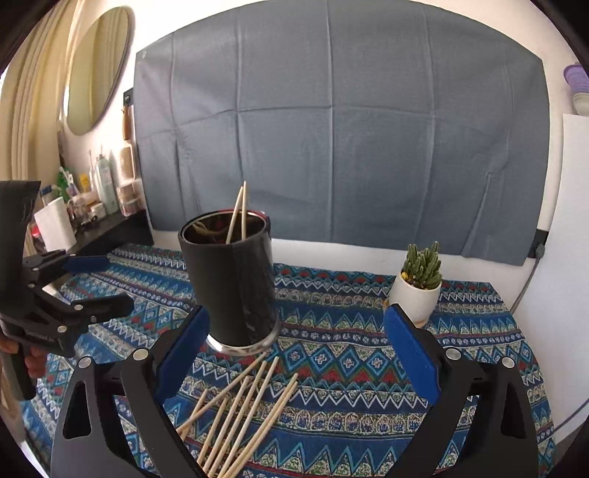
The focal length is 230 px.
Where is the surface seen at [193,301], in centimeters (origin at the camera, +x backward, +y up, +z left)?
(-35.9, -9.8, 17.3)

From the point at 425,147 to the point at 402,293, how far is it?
11.61 inches

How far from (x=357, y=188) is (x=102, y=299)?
0.46 m

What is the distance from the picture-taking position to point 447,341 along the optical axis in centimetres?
26.1

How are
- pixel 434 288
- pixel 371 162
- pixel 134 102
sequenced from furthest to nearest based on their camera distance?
pixel 134 102, pixel 371 162, pixel 434 288

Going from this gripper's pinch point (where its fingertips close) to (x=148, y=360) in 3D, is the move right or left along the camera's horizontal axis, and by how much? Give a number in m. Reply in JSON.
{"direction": "left", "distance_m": 0.053}

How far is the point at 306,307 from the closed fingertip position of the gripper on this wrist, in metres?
0.24

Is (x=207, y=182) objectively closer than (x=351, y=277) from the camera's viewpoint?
No

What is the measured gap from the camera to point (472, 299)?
0.33 meters

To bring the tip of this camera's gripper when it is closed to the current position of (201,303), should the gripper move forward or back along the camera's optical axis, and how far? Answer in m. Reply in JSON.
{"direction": "forward", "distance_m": 0.120}

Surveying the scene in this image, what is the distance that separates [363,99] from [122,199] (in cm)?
72.6

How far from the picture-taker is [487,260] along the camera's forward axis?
0.43 m

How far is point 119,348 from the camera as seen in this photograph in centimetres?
24.7

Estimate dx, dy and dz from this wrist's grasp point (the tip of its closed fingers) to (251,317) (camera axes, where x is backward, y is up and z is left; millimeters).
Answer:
(-125, -49, 50)

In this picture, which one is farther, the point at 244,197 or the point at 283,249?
the point at 283,249

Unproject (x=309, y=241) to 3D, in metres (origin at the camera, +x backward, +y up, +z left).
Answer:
(-0.535, 0.007, -0.036)

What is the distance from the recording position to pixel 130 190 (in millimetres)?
575

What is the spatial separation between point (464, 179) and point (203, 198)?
630 millimetres

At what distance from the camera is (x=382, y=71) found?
0.32m

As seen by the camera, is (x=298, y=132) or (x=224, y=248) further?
(x=298, y=132)

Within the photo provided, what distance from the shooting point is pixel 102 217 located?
0.59 m

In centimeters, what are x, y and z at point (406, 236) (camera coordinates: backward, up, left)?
(-46.7, 1.8, -25.5)

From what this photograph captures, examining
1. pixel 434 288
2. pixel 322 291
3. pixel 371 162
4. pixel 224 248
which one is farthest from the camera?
pixel 371 162

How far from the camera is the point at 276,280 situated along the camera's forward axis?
415 mm

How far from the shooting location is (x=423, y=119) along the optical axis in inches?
13.52

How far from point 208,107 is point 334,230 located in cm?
42.0

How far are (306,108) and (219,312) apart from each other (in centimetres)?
39.9
